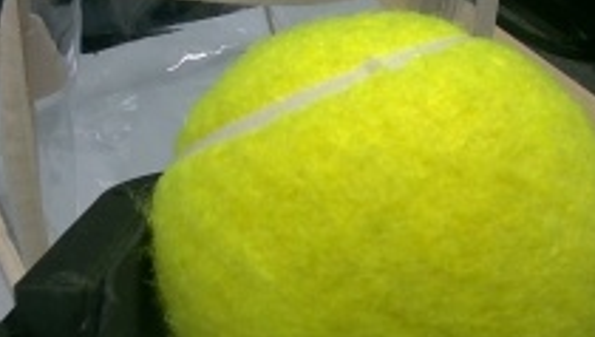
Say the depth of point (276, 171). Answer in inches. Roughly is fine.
3 in.
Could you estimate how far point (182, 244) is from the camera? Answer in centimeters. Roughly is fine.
7 cm.
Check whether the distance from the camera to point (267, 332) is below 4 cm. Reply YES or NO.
NO.
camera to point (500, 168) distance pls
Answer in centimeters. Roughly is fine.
6 cm.
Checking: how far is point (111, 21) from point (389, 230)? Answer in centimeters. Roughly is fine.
45 cm.
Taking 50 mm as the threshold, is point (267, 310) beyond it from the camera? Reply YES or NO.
YES.
